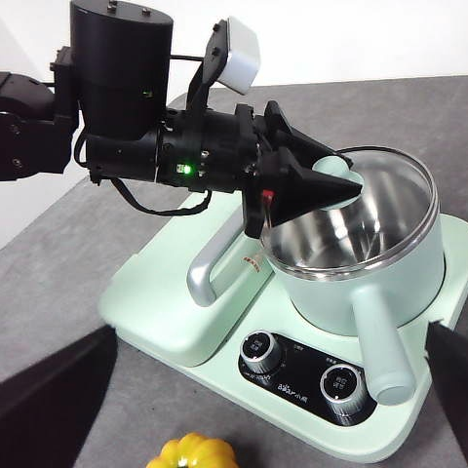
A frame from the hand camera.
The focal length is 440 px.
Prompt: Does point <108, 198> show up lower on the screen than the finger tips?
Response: No.

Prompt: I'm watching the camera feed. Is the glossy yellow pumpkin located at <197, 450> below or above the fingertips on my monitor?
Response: In the image, the glossy yellow pumpkin located at <197, 450> is below the fingertips.

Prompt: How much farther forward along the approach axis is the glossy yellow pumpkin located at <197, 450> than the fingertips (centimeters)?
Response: 17.1 cm from the fingertips.

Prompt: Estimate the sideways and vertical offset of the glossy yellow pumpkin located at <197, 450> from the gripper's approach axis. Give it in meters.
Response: The gripper should go 0.061 m to the left and 0.228 m down.

